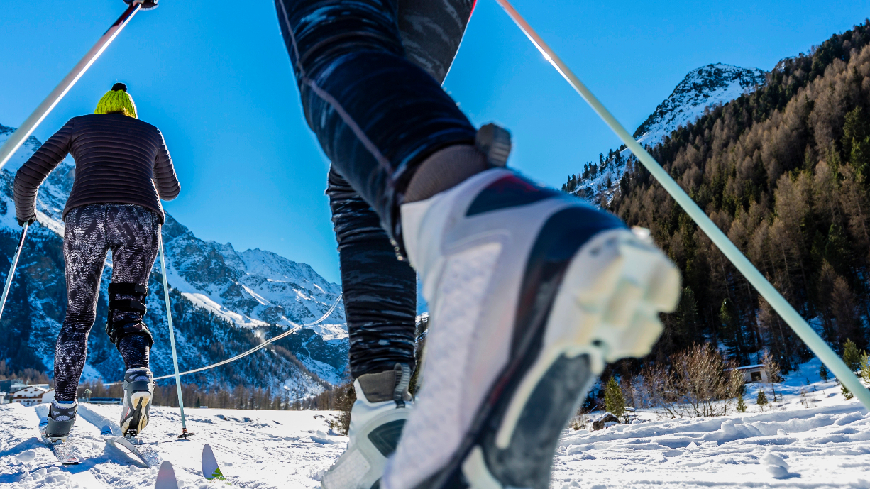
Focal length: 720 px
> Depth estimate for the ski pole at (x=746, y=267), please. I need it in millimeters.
Roughly 1286 mm.
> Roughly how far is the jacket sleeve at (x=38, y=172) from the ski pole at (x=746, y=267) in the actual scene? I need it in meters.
Somewhere around 2.736 m.
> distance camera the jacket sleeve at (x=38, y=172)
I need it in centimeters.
Its depth is about 290.0 cm.
